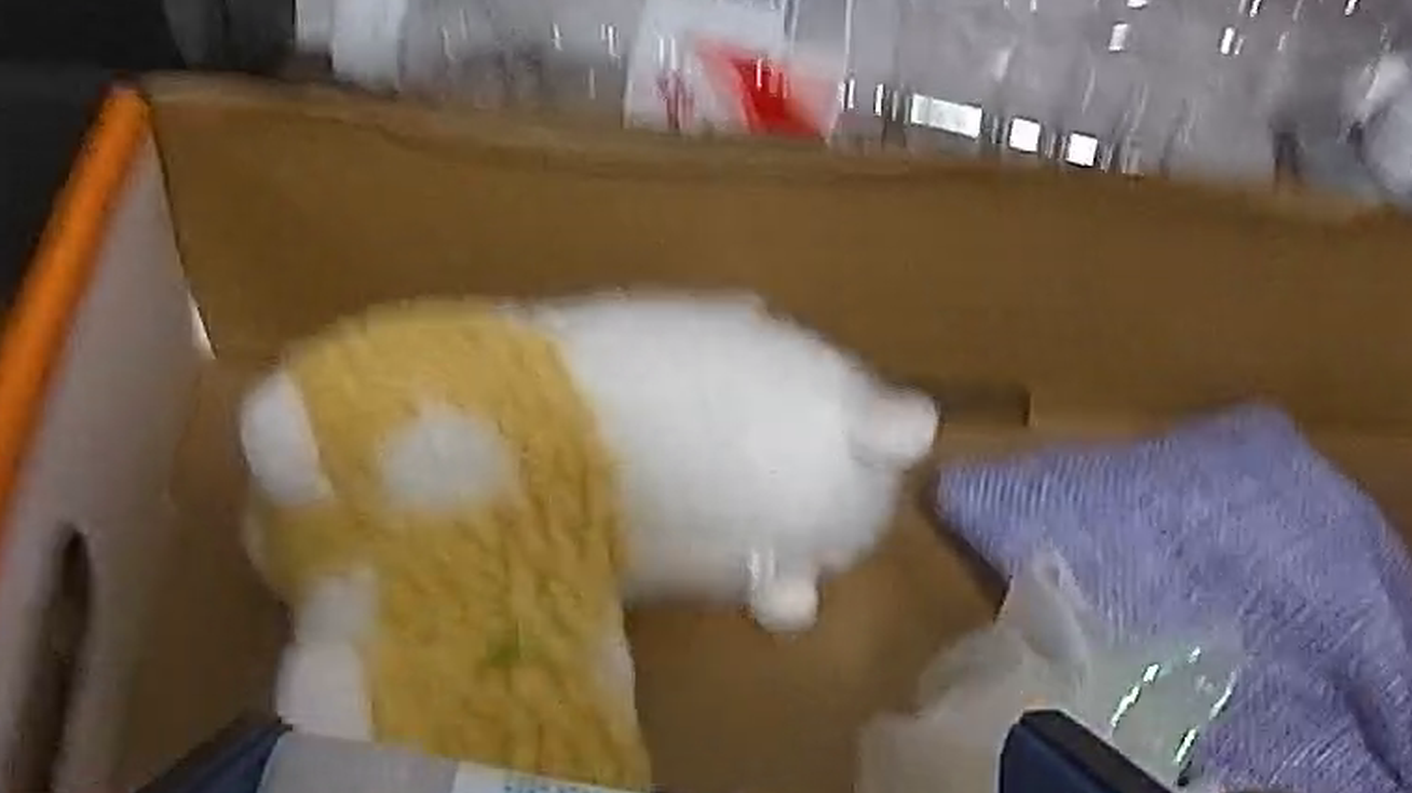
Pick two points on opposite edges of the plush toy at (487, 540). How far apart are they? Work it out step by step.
Physical size ~ 11.1 cm
Opposite edges: (250, 540), (876, 540)
Size in the image = 876 - 250 = 626 px
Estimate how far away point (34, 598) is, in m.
0.19
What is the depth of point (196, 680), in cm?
23.8
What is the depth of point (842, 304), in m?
0.28
